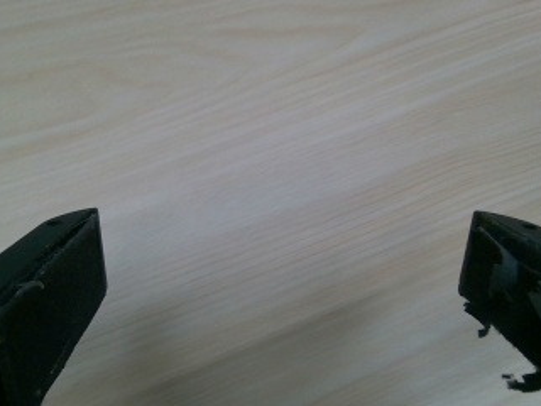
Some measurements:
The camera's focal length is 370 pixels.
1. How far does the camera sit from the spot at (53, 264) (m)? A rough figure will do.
0.07 m
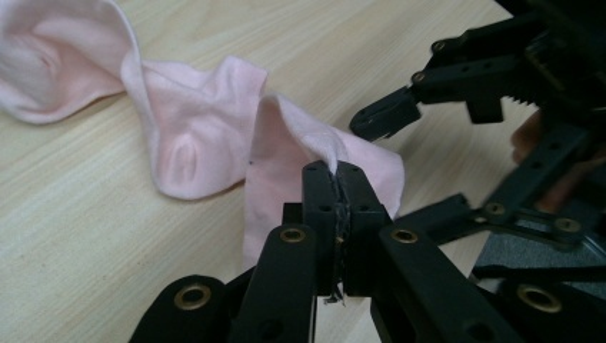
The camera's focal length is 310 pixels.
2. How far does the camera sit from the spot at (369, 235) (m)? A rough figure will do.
0.08 m
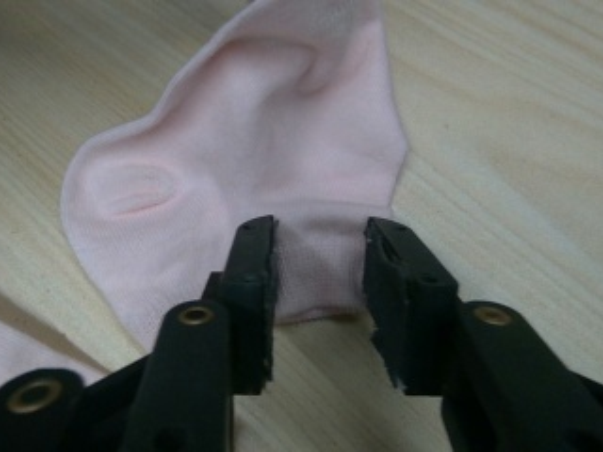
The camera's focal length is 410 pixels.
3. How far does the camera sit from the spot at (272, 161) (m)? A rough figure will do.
0.11 m
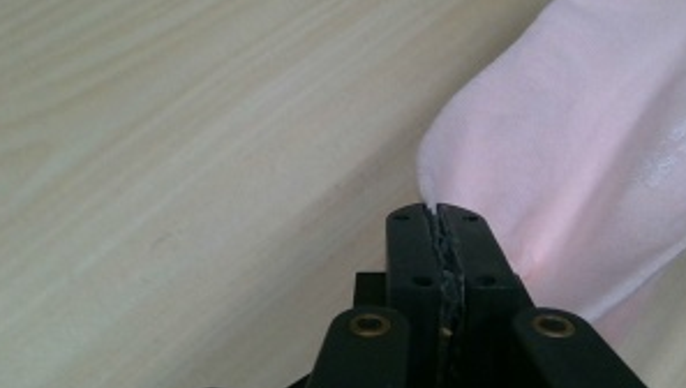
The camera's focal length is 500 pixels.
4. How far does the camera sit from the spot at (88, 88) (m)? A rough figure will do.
0.21 m
